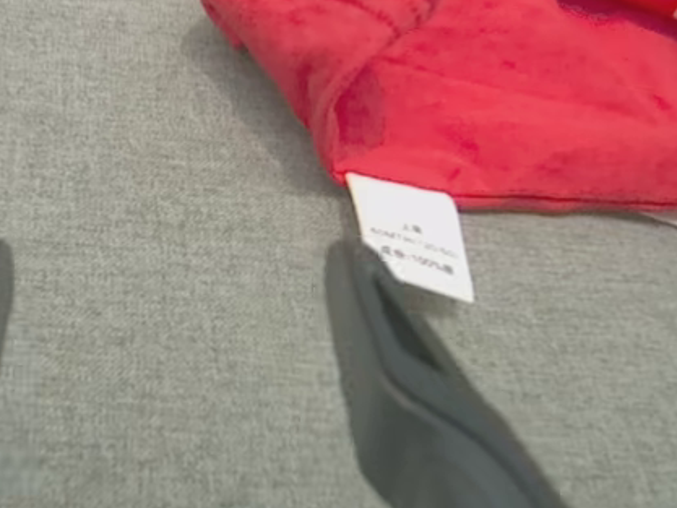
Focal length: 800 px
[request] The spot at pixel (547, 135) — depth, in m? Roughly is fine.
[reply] 0.21 m
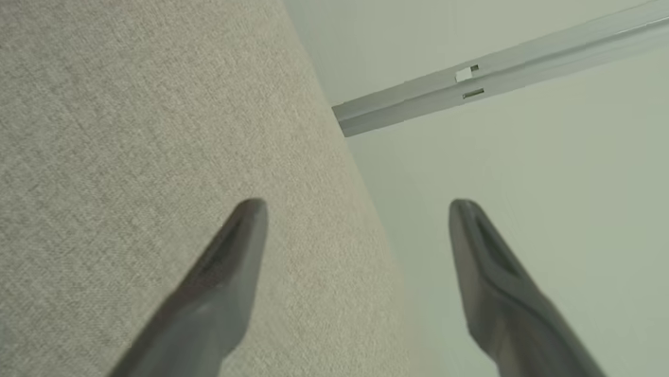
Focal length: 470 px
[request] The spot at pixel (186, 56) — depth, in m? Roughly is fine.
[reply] 0.24 m
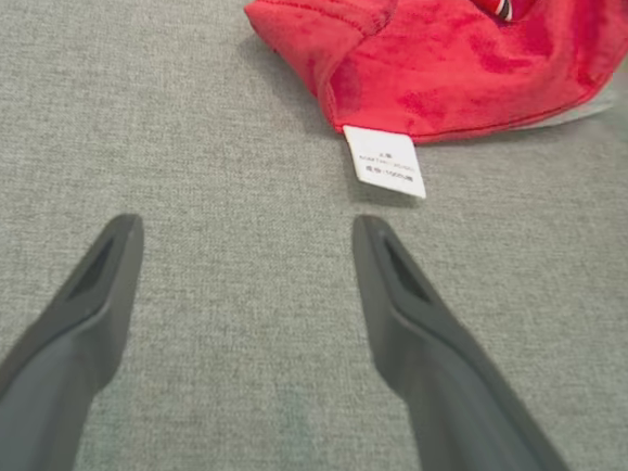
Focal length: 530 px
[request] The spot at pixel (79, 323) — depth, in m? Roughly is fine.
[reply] 0.07 m
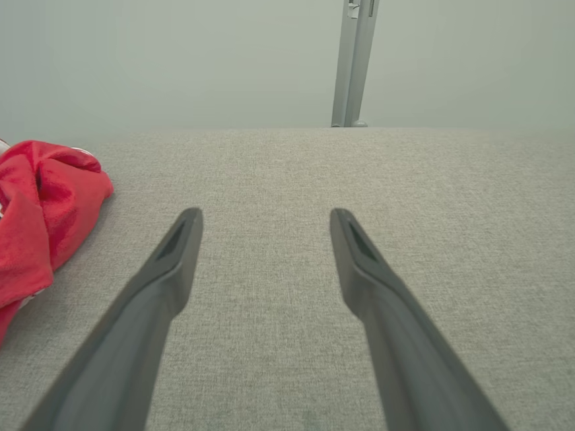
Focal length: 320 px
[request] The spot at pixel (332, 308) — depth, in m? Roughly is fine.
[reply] 0.21 m
